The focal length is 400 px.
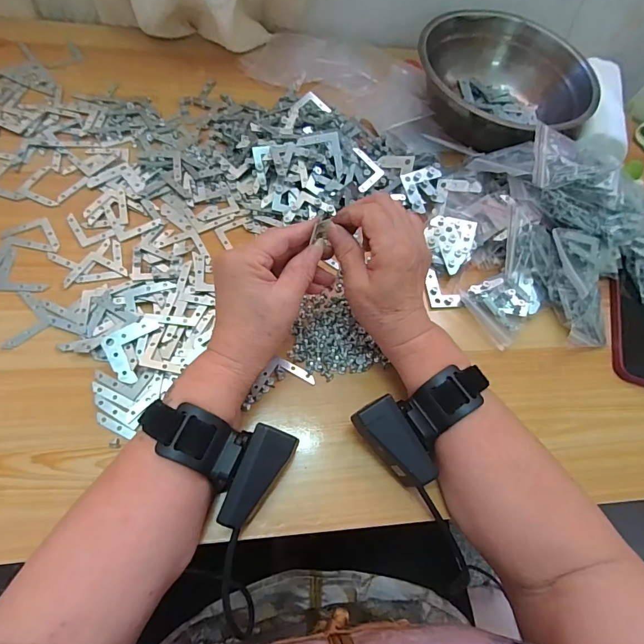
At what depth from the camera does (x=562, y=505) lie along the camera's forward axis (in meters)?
0.26

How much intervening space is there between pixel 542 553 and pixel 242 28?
2.174ft

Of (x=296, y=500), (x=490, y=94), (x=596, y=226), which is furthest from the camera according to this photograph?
(x=490, y=94)

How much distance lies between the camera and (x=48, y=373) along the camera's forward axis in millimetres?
328

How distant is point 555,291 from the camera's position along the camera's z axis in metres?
0.40

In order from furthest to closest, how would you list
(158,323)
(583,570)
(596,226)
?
(596,226) > (158,323) > (583,570)

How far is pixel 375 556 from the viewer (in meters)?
0.53

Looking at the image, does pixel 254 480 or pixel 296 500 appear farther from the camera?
pixel 296 500

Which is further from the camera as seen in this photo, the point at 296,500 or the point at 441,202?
the point at 441,202

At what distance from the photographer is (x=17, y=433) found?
0.31 meters

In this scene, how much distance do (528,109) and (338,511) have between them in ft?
1.82

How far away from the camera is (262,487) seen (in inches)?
10.58

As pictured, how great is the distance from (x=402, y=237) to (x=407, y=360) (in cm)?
9.2

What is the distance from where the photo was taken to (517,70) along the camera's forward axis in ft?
1.84

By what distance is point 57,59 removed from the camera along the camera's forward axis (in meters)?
0.52

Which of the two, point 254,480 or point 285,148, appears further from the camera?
point 285,148

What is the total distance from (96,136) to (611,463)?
610mm

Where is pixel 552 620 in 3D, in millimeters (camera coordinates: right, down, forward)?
(143, 186, 239)

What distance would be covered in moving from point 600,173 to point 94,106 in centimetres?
54.1

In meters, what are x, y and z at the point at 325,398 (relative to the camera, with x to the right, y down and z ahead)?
(0.003, 0.065, 0.338)

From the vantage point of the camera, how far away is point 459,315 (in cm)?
40.6

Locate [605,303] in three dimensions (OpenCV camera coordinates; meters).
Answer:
(0.300, -0.019, 0.424)

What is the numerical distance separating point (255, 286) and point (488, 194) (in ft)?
0.98
